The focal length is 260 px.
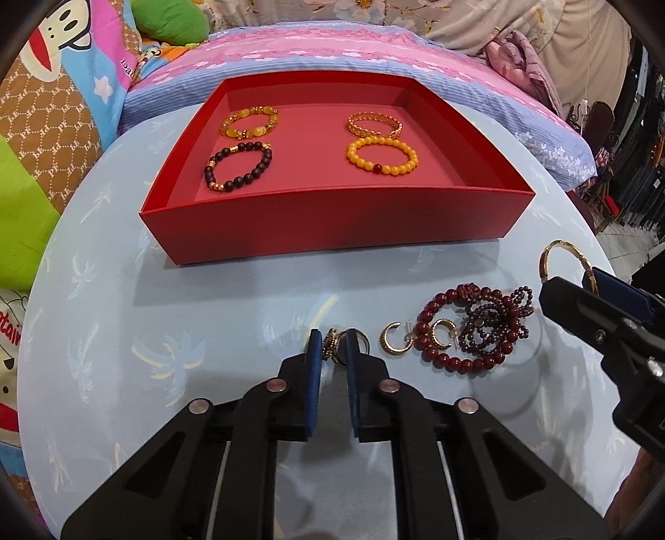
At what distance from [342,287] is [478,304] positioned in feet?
0.284

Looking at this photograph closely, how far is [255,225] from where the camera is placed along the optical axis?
0.124 meters

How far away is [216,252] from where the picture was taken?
13.7 cm

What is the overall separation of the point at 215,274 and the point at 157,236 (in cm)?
4.3

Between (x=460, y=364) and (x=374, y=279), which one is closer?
(x=460, y=364)

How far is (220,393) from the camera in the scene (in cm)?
10.9

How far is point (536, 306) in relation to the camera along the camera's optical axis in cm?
14.4

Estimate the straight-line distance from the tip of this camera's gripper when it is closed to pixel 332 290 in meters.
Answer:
0.027

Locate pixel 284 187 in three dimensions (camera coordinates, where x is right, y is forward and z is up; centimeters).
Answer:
(-3.7, 18.4, 6.2)

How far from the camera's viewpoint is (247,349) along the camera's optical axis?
0.123m

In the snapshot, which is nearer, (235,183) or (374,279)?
(374,279)

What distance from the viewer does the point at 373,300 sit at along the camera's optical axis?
14.1cm

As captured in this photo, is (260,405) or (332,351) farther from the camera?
(332,351)

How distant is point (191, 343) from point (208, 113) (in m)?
0.204

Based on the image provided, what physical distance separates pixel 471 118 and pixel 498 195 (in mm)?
297

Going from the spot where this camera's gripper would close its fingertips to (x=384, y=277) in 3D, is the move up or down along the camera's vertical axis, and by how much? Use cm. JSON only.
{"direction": "up", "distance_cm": 3.0}

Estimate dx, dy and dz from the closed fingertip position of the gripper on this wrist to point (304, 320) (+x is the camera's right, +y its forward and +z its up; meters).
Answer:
(-0.015, 0.003, 0.008)

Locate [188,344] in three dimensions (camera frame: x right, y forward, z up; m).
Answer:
(-0.079, 0.120, -0.041)

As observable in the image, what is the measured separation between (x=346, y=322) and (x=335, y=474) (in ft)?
0.264

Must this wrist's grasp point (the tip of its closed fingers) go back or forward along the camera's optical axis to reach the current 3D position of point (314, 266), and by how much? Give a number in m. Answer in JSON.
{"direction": "forward", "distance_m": 0.019}

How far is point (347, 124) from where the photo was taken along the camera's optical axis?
238mm

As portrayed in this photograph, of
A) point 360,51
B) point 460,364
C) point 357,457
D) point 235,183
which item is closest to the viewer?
point 357,457

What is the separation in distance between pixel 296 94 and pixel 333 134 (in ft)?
0.317

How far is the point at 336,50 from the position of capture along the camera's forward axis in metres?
0.389

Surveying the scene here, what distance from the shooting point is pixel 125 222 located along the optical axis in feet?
0.532

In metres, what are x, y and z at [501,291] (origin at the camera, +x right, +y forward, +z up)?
(0.117, 0.149, -0.015)

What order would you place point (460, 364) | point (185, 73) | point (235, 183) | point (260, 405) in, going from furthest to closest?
point (185, 73) → point (235, 183) → point (460, 364) → point (260, 405)
